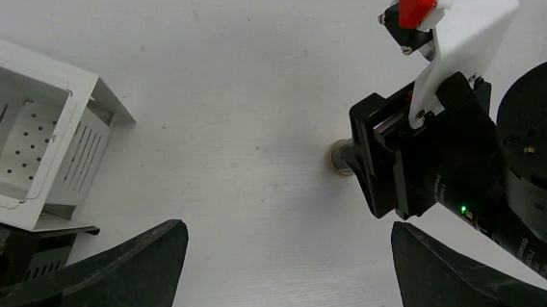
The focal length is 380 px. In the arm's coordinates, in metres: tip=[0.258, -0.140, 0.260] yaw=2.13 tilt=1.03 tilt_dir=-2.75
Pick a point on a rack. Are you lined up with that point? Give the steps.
Rack: at (53, 140)
Where the gripper would land if it went straight down: (232, 230)
Gap right in the image ≈ -0.125 m
Gap up in the image ≈ 0.056 m
Image right, in the arm's axes = (cos(yaw), sin(yaw)) = (cos(2.13), sin(2.13)) = (-0.531, 0.848)
Image up, in the arm's axes = (-sin(yaw), cos(yaw)) = (-0.848, -0.531)
Move = gap right × image right + gap up × image up = -0.125 × (-0.531, 0.848) + 0.056 × (-0.848, -0.531) = (0.019, -0.136) m
Target = tip + move = (0.258, -0.140) + (0.019, -0.136) = (0.277, -0.276) m
Length of the move = √(0.019² + (-0.136)²) = 0.137 m
Lined up (within 0.02 m)? 0.137 ≥ 0.02, so no
